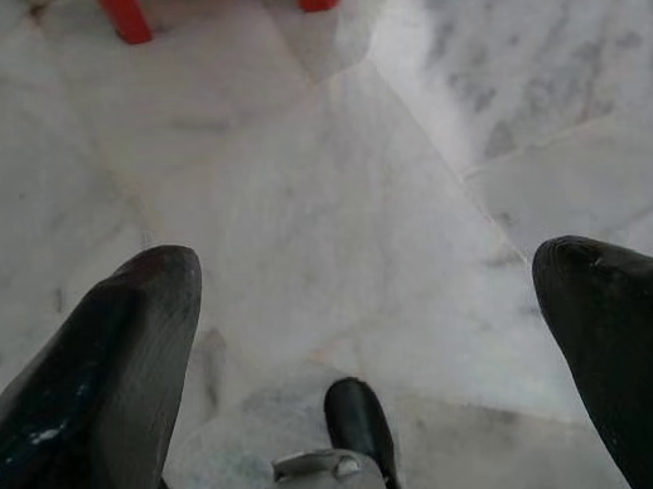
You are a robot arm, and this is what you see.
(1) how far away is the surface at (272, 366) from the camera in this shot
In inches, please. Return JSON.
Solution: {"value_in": 25.8}
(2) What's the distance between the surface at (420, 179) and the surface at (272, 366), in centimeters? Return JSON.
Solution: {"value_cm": 30.6}
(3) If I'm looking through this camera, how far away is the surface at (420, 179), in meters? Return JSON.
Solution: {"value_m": 0.673}
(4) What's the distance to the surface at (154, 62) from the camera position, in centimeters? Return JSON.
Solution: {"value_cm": 78.9}
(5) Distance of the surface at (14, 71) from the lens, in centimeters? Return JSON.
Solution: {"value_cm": 81.7}
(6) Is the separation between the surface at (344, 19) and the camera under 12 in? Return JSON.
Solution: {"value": false}
